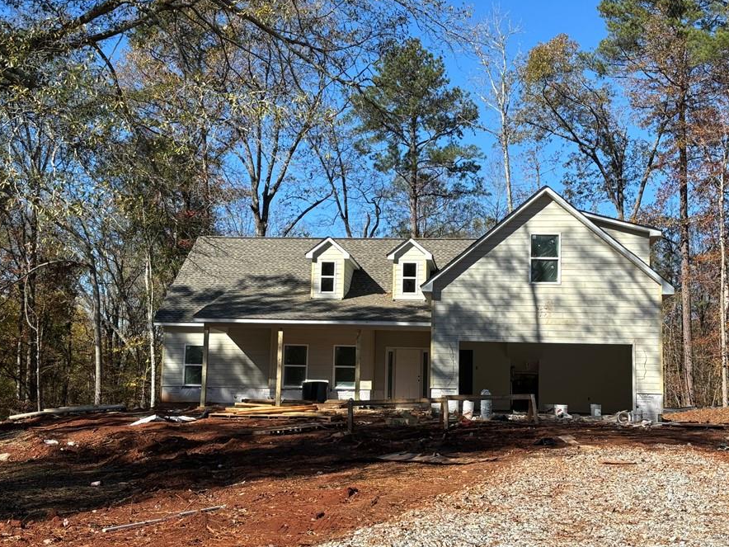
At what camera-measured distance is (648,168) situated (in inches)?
1159

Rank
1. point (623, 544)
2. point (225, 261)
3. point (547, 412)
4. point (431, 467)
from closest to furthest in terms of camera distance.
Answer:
point (623, 544) < point (431, 467) < point (547, 412) < point (225, 261)

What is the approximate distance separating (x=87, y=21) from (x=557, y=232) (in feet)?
41.8

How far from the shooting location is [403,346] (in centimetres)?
2236

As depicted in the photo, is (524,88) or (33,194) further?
(524,88)

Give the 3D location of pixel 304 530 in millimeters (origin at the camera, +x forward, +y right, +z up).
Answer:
(7429, -596, -2567)

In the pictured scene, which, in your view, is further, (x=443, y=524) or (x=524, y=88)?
(x=524, y=88)

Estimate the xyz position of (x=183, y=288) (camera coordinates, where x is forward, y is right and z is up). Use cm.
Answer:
(2452, -596, -49)

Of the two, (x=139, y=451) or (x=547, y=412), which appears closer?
(x=139, y=451)

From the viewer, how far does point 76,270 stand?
28258 mm

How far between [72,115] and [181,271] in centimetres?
1769

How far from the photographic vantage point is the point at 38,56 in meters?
8.81

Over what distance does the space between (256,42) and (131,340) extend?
19.9 m

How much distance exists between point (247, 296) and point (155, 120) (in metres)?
13.9

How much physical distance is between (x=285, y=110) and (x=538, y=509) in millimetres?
5348

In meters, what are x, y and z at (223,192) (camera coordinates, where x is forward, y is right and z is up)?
(11.43, -2.16, 1.24)

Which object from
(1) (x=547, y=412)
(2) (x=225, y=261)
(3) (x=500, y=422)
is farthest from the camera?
(2) (x=225, y=261)

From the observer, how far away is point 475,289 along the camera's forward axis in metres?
19.0

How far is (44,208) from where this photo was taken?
8.22 metres

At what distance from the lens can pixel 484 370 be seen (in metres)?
22.6

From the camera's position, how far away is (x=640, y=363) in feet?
59.6

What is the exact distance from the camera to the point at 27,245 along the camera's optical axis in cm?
2788

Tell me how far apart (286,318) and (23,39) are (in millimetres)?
12930
